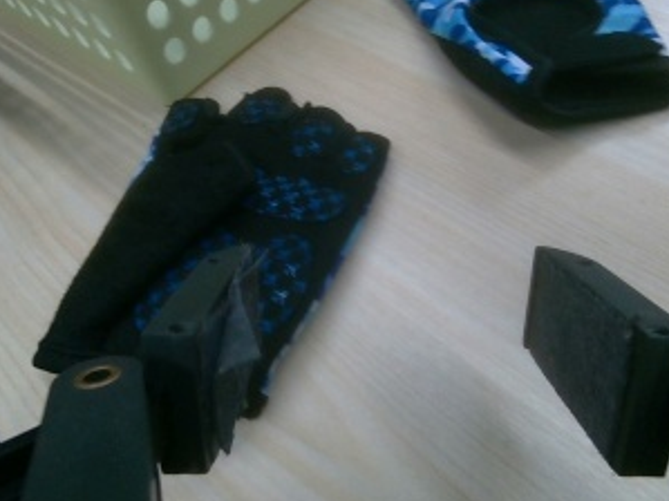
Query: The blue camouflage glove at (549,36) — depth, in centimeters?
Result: Depth: 18.0 centimeters.
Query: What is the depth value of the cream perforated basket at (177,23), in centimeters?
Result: The depth is 18.3 centimeters.
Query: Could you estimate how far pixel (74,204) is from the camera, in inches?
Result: Pixel (74,204) sits about 7.3 inches away.
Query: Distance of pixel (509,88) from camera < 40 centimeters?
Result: Yep
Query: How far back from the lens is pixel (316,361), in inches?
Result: 5.6 inches from the camera.
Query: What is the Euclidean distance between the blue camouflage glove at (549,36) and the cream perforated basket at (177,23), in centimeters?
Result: About 14.0 centimeters.
